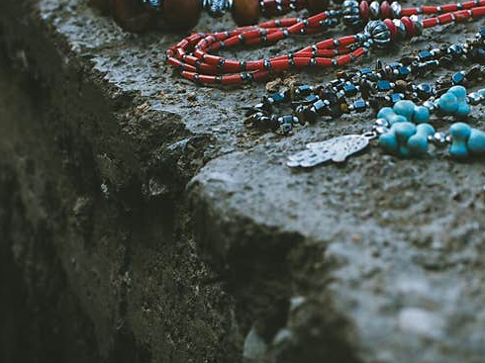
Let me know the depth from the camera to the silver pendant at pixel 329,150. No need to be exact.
52 cm
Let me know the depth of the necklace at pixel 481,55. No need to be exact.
59 cm
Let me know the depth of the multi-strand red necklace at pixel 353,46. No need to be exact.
61 cm
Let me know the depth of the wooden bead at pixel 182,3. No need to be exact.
63 cm
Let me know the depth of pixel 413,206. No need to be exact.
49 cm
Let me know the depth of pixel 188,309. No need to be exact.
55 cm
